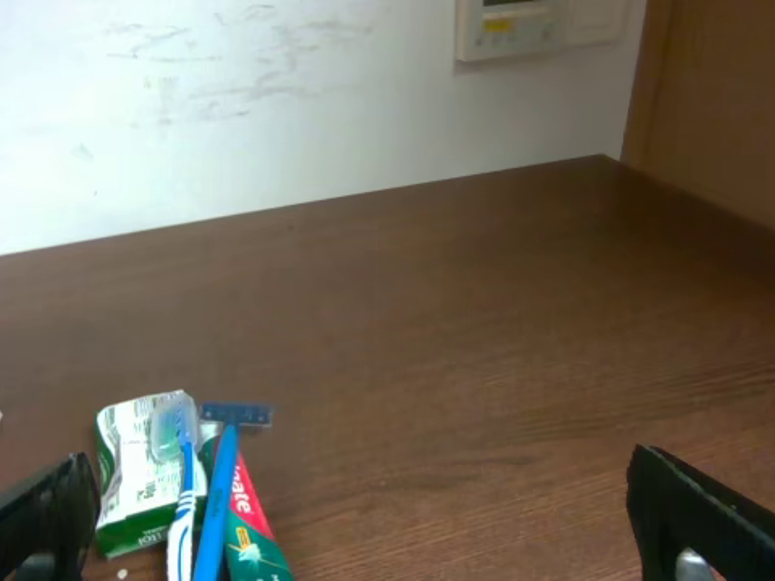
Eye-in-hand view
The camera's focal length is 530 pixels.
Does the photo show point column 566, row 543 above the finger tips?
no
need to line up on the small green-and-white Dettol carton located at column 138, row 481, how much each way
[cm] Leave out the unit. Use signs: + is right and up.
-10.8, -12.9
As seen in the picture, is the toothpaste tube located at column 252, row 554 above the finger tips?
no
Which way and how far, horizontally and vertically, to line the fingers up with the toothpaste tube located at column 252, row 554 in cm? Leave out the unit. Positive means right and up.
-4.5, -14.3
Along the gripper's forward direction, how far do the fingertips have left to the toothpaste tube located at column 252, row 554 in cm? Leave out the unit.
9.8
